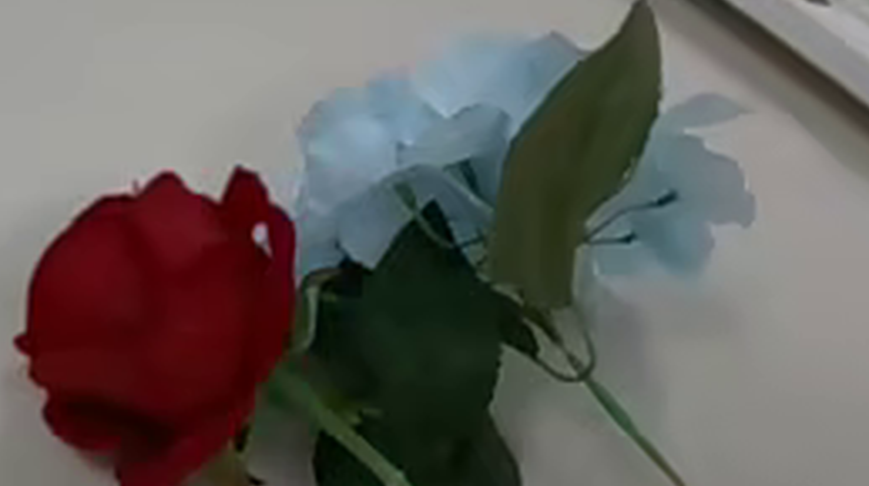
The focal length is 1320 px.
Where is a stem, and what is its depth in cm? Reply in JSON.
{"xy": [300, 397], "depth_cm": 37.0}
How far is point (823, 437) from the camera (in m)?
0.51
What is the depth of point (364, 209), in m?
0.40
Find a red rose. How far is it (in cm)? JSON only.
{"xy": [159, 330], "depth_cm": 32.8}
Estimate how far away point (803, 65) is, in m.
0.73
